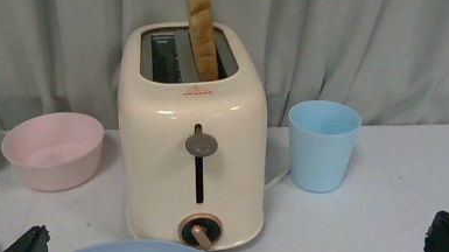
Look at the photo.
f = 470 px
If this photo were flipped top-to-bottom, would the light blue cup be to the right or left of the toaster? Right
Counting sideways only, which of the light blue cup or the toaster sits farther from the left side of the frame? The light blue cup
